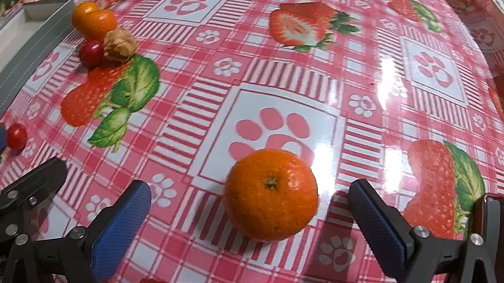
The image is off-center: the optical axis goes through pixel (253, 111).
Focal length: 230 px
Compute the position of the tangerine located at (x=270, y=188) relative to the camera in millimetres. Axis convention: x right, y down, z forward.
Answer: (8, 25, 79)
